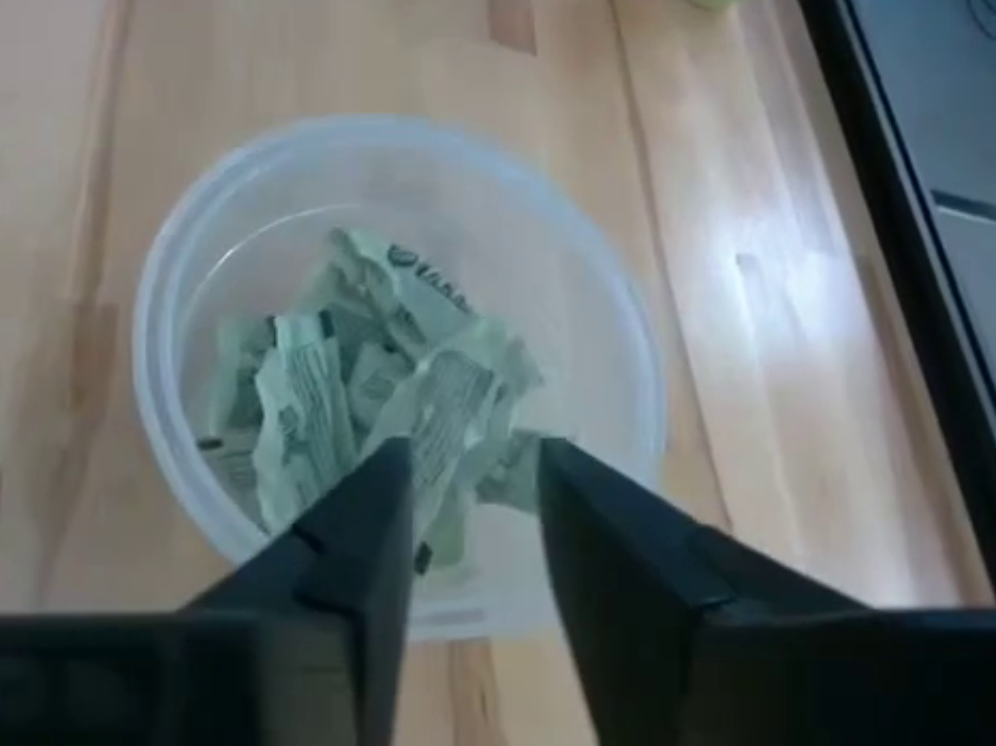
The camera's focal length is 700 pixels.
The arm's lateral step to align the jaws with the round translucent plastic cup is 0.018 m to the left.
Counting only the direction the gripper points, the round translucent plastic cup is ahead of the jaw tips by 0.066 m.
